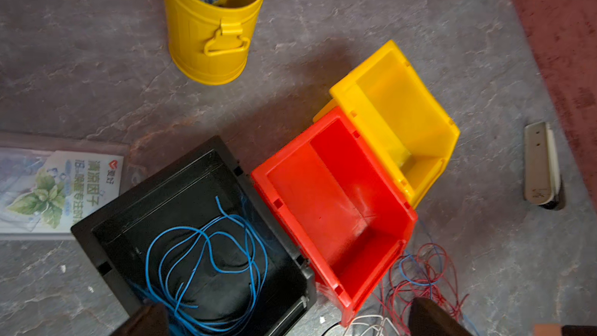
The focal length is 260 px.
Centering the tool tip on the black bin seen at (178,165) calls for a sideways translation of 87 millimeters left.
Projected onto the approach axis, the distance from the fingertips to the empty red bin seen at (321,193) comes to 213 millimeters.
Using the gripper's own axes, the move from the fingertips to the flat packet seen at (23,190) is 233 millimeters left, 31 millimeters down and 131 millimeters forward.
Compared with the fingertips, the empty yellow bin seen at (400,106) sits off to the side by 154 millimeters right.
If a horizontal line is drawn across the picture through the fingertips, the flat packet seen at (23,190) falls above it.
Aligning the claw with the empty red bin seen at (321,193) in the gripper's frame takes 42 millimeters right and 87 millimeters down.
